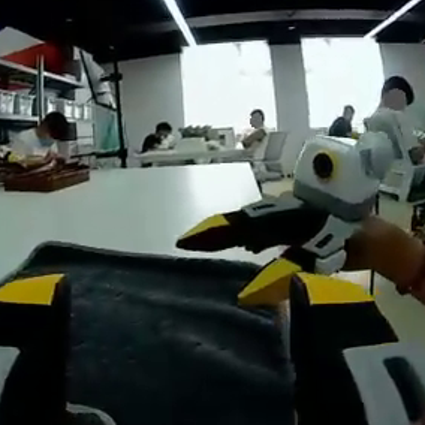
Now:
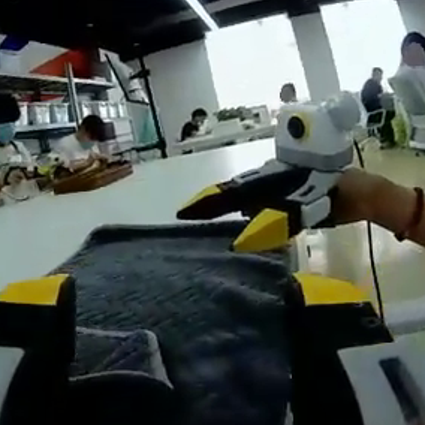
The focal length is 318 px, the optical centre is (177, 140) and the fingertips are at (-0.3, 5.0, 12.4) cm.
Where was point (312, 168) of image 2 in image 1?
[330, 212]
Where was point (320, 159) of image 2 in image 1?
[346, 207]
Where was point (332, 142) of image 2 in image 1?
[360, 189]
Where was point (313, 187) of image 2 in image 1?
[330, 237]
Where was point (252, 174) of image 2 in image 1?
[264, 207]
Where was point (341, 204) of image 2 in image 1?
[353, 253]
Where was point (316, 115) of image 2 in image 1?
[346, 156]
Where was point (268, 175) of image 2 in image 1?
[281, 211]
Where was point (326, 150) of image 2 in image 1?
[353, 197]
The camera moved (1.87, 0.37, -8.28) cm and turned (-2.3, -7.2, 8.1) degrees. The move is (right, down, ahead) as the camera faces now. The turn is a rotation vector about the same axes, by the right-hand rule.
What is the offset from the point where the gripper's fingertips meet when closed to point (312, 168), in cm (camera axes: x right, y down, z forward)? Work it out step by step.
In image 1: (330, 212)
Lens distortion: large, but it has little effect on this depth
Without the rotation = (330, 212) rotated by (2.3, 7.2, -8.1) degrees = (390, 177)
Parallax in x = 390 - 312 = 78 px
Pixels from centre = 390 - 177 = 213 px
Depth = (focal length * move right - pixels from centre * move ahead) / parallax = (318 * 1.87 - 213 * (-8.28)) / 78 = (594.66 - (-1763.64)) / 78 = 2358.3 / 78 = 30.2 cm
Right of the camera: about 13.8 cm
Down from the camera: about 2.9 cm
From the fingertips = (right, down, depth) - fingertips = (13.8, 2.9, 30.2) - (-0.3, 5.0, 12.4) = (14.1, -2.1, 17.8) cm
Between the fingers? no
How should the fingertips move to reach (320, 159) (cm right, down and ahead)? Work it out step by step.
In image 1: (346, 207)
Lens distortion: large, but it has little effect on this depth
Without the rotation = (346, 207) rotated by (2.3, 7.2, -8.1) degrees = (408, 170)
Parallax in x = 408 - 320 = 88 px
Pixels from centre = 408 - 177 = 231 px
Depth = (focal length * move right - pixels from centre * move ahead) / parallax = (318 * 1.87 - 231 * (-8.28)) / 88 = (594.66 - (-1912.68)) / 88 = 2507.34 / 88 = 28.5 cm
Right of the camera: about 13.9 cm
Down from the camera: about 1.9 cm
From the fingertips = (right, down, depth) - fingertips = (13.9, 1.9, 28.5) - (-0.3, 5.0, 12.4) = (14.2, -3.1, 16.1) cm
Between the fingers? no
